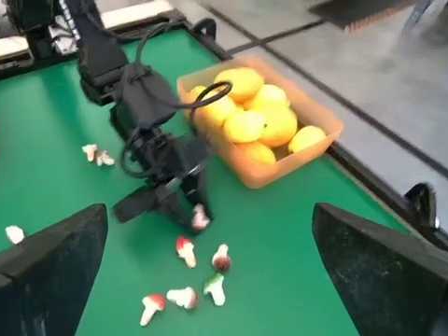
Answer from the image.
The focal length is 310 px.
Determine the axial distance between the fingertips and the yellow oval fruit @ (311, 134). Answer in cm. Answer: 39.5 centimeters.
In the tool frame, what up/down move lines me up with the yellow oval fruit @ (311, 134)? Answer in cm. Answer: Down 7.1 centimeters.
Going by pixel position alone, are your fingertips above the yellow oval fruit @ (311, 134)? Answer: No.
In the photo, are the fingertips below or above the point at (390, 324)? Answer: Above.
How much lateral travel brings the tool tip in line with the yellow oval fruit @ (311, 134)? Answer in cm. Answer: Right 20.1 centimeters.
